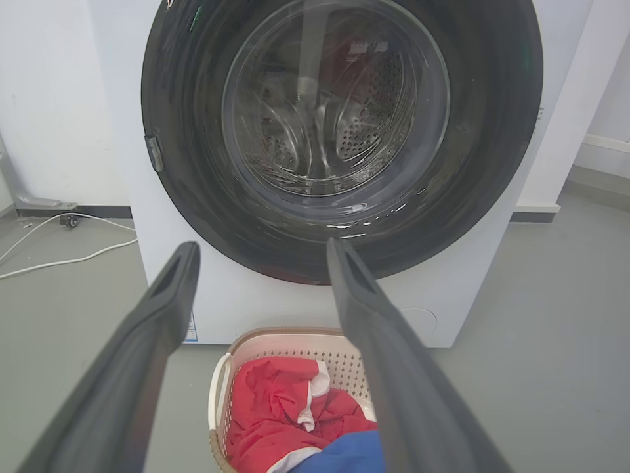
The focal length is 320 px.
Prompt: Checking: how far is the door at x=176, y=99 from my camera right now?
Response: Roughly 14.9 in

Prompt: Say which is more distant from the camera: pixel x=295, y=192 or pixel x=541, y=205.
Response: Pixel x=541, y=205

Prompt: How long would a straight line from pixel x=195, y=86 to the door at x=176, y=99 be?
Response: Roughly 1.1 in

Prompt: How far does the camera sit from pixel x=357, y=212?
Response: Roughly 20.8 in

